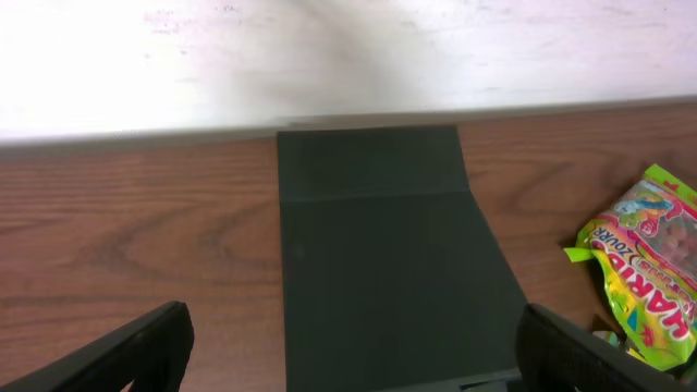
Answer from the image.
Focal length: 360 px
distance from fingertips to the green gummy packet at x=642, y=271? Around 374 mm
